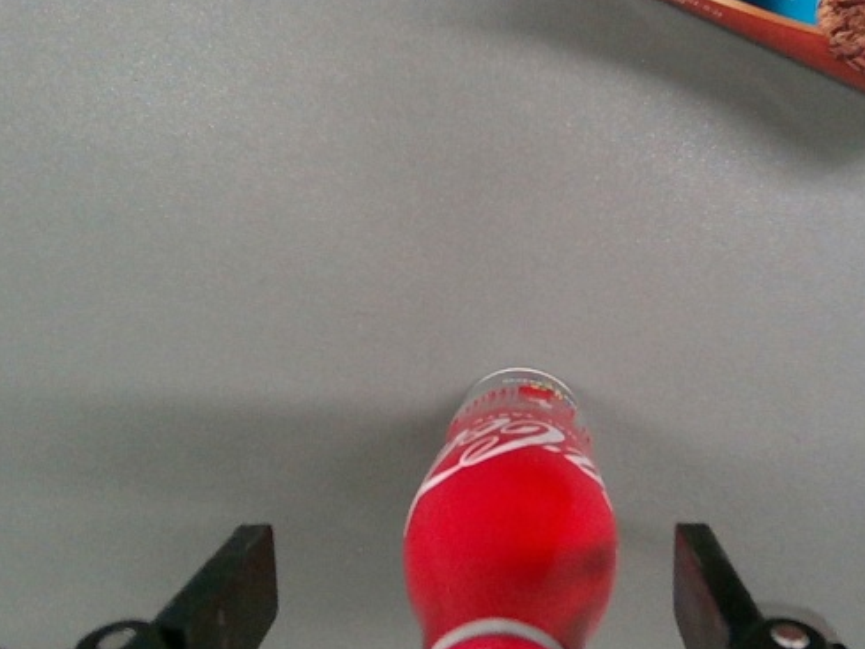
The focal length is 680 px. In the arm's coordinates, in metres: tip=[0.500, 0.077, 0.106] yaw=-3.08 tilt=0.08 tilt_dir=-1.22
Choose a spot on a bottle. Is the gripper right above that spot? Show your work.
Bottle: at (512, 559)
Going straight down, the gripper lands at: (468, 537)
Gap right in the picture ≈ 0.011 m
Gap up in the picture ≈ 0.002 m
Picture right, in the arm's axes = (cos(yaw), sin(yaw)) = (cos(-3.08), sin(-3.08)) = (-0.998, -0.062)
Picture up, in the arm's axes = (-sin(yaw), cos(yaw)) = (0.062, -0.998)
Move = gap right · picture right + gap up · picture up = 0.011 · (-0.998, -0.062) + 0.002 · (0.062, -0.998) = (-0.011, -0.003) m
Goal = tip + move = (0.500, 0.077) + (-0.011, -0.003) = (0.489, 0.074) m
Distance to move = √((-0.011)² + (-0.003)²) = 0.011 m
Lined up (within 0.02 m)? 0.011 < 0.02, so yes
